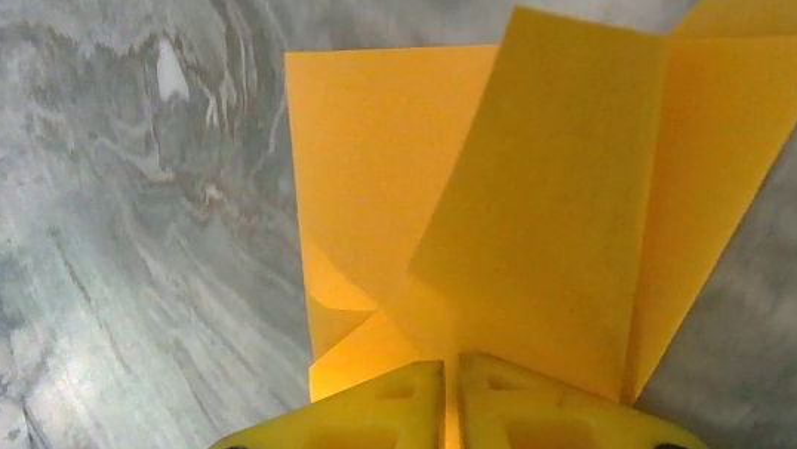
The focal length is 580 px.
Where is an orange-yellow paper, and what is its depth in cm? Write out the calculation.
Pixel: (562, 177)
Opposite edges: (563, 18), (593, 390)
Size in pixels = sqrt((593 - 563)^2 + (390 - 18)^2) = 373 px
Real size ≈ 4.9 cm
Depth = focal length * real size / size in pixels = 580 * 4.9 / 373 = 7.6 cm
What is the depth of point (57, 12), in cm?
23.7
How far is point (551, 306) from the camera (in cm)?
7.9
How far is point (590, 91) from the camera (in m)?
0.07
